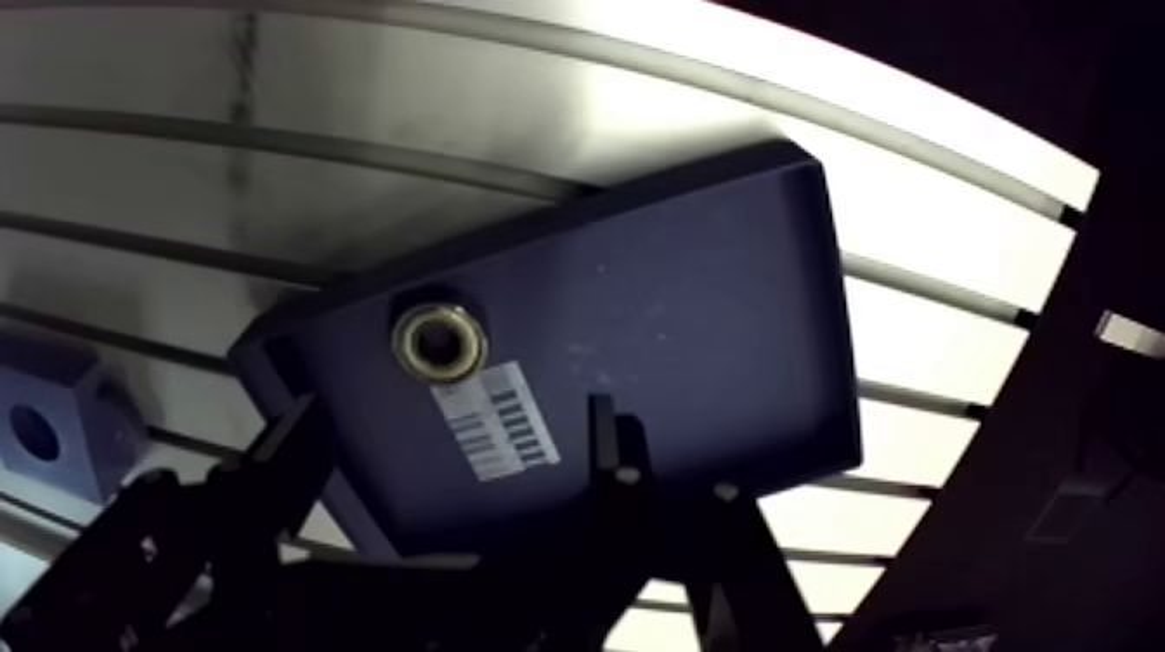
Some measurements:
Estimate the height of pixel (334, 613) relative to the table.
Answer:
Roughly 15.7 cm
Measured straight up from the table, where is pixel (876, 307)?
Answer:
Roughly 0.0 cm
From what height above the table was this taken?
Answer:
Roughly 21.5 cm
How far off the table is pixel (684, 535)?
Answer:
Roughly 12.6 cm
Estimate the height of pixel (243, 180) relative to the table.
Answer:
Roughly 0.0 cm
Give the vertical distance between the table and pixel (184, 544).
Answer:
Roughly 13.0 cm
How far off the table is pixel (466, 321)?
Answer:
Roughly 1.6 cm
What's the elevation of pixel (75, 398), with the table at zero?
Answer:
Roughly 2.5 cm
